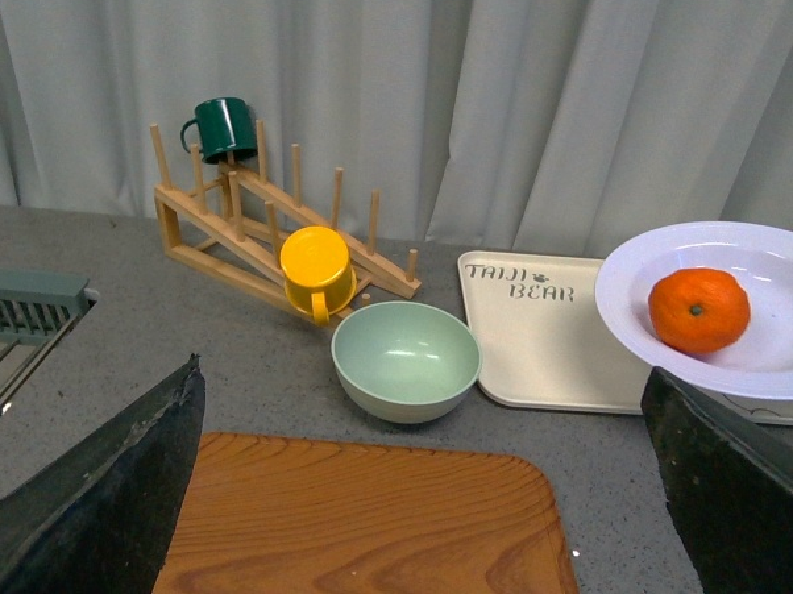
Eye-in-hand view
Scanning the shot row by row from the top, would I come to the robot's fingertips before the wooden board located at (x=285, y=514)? Yes.
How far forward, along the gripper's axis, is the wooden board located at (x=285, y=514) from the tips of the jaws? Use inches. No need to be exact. About 7 inches.
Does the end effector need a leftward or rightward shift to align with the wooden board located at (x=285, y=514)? That's left.
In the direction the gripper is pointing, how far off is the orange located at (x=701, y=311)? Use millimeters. 298 millimeters.
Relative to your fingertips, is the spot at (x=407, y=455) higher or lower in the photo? The spot at (x=407, y=455) is lower in the photo.
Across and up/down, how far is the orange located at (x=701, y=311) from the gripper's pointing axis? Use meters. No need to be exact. Aligning the claw with the orange located at (x=701, y=311) in gripper coordinates takes 0.28 meters right and 0.18 meters down.
